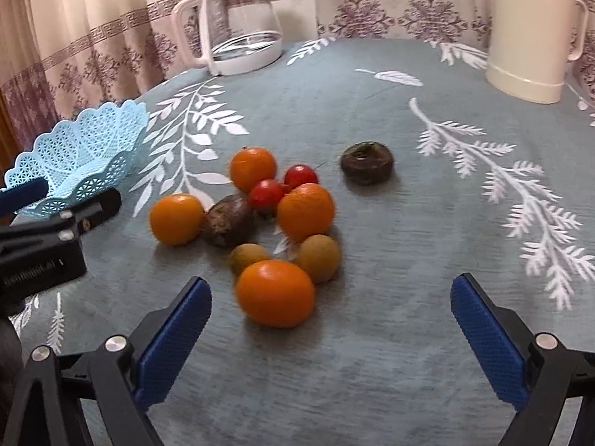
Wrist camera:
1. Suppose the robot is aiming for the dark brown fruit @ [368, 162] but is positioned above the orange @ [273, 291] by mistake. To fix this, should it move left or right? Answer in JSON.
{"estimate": "right"}
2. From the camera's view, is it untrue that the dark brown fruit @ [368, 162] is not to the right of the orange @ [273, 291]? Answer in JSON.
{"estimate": "yes"}
